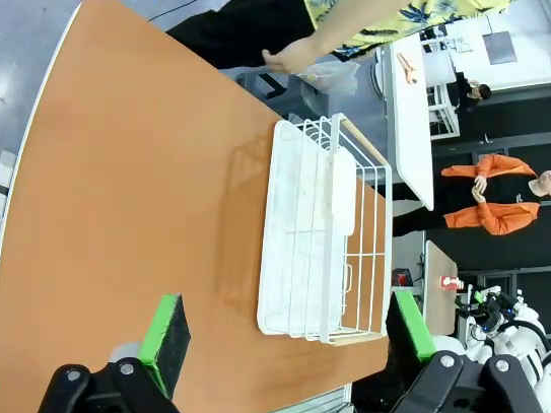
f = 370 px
point <382, 244> depth estimate: 119.6 cm
proximity winner point <251, 182> vs point <40, 120>: Point <40, 120>
point <64, 161> z distance from camera: 37.3 cm
shallower of point <264, 280> and point <106, 104>: Point <106, 104>
Euclidean distance point <382, 244> to point <40, 120>: 107.6 cm
depth reading for point <304, 292>: 76.0 cm
range point <64, 161> to point <251, 182>: 34.3 cm
